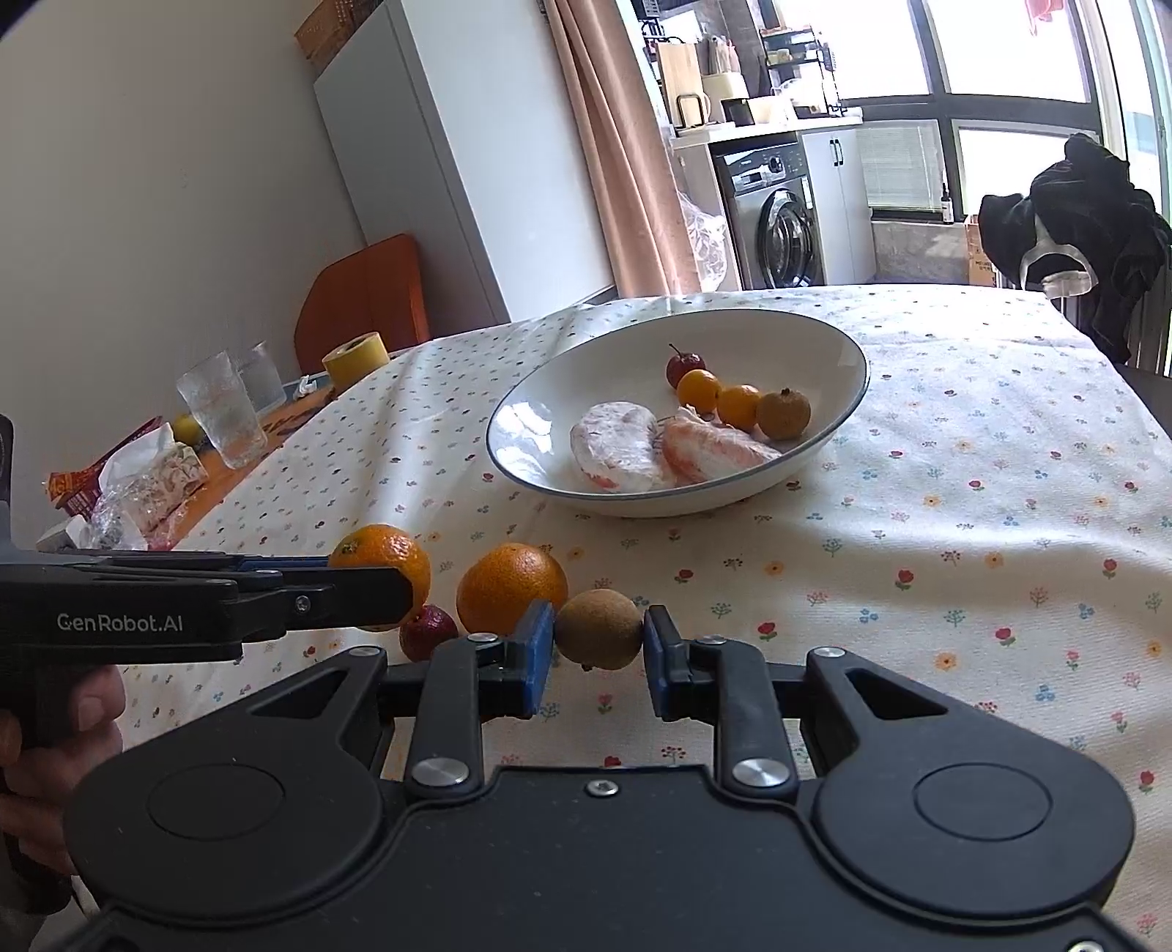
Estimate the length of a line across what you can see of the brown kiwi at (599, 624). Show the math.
Physical size ≈ 2.0 cm
Opposite edges: (599, 589), (599, 668)
Size in the image = 668 - 589 = 79 px
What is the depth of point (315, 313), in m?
1.199
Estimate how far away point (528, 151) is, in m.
0.998
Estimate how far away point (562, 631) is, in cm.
13.0
